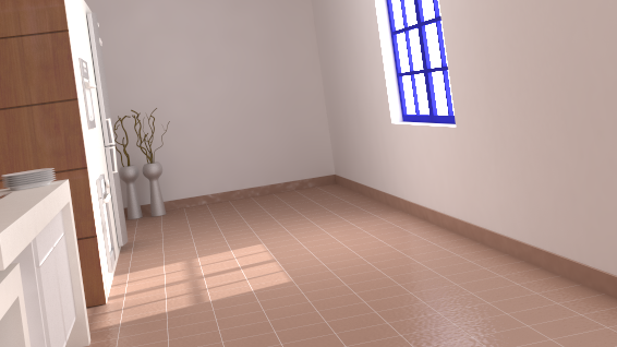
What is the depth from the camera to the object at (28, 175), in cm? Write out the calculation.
Edge pixels: (3, 181), (55, 173)
True span parallel to the image plane ≈ 24.6 cm
Apparent span = sqrt((55 - 3)^2 + (181 - 173)^2) = 53 px
Focal length ≈ 970 px
Depth = focal length * true span / apparent span = 970 * 24.6 / 53 = 450.2 cm
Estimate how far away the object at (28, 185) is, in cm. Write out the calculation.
Edge pixels: (5, 186), (55, 180)
True span parallel to the image plane ≈ 23.6 cm
Apparent span = sqrt((55 - 5)^2 + (186 - 180)^2) = 50 px
Depth = focal length * true span / apparent span = 970 * 23.6 / 50 = 457.8 cm
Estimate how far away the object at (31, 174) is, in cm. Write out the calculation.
Edge pixels: (2, 176), (55, 174)
True span parallel to the image plane ≈ 24.8 cm
Apparent span = sqrt((55 - 2)^2 + (176 - 174)^2) = 53 px
Depth = focal length * true span / apparent span = 970 * 24.8 / 53 = 453.9 cm
